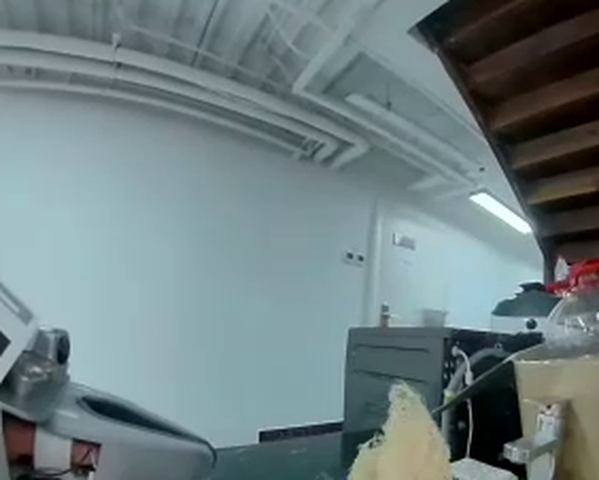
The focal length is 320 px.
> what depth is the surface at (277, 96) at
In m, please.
2.39 m
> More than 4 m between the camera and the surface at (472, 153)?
no
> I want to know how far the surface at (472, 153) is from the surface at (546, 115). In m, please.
1.25 m
